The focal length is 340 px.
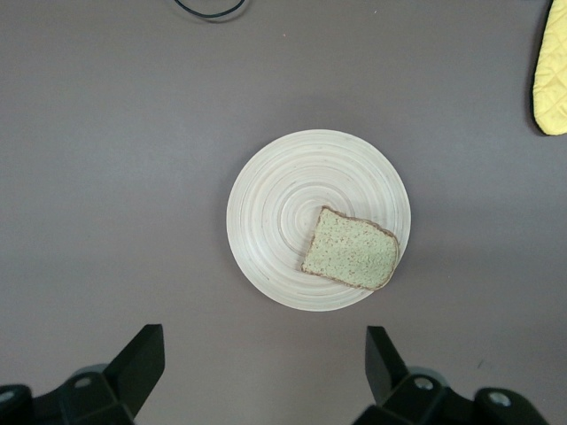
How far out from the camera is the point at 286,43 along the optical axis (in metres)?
0.576

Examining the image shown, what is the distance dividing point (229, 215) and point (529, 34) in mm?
583

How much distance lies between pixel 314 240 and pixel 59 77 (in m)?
0.519

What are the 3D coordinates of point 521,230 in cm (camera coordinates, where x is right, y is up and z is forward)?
(41.6, -2.5, 60.3)

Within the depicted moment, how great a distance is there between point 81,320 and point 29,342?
10.8cm

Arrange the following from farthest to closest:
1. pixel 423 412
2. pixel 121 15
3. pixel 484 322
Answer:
1. pixel 484 322
2. pixel 121 15
3. pixel 423 412

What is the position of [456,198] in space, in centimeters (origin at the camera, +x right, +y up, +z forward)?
(29.9, 3.1, 60.1)

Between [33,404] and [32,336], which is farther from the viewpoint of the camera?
[32,336]

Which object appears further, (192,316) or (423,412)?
(192,316)

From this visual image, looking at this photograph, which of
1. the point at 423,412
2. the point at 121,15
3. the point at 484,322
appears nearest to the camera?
the point at 423,412

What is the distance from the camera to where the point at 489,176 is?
0.594 metres

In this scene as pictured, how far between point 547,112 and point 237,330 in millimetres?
652

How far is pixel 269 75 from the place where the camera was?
1.911 ft

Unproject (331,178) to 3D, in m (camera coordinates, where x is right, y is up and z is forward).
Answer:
(0.077, 0.064, 0.583)

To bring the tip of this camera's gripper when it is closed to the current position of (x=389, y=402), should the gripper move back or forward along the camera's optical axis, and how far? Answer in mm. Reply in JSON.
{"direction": "back", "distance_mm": 65}

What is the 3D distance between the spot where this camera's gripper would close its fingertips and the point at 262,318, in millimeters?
484

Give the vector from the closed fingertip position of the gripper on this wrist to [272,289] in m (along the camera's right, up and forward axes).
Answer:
(-0.014, -0.064, 0.430)

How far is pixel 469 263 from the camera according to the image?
611 millimetres

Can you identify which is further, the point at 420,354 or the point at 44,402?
the point at 420,354

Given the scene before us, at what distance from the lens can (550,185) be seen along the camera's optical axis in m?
0.593

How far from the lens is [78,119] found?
59.2cm

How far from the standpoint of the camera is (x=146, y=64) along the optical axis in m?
0.581

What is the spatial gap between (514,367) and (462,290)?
0.178 m

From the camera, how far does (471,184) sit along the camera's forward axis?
23.49 inches

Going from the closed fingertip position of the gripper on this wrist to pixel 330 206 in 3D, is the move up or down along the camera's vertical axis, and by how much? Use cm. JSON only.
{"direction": "up", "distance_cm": 7.9}

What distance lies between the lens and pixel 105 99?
23.16 inches

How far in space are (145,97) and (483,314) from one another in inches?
28.07
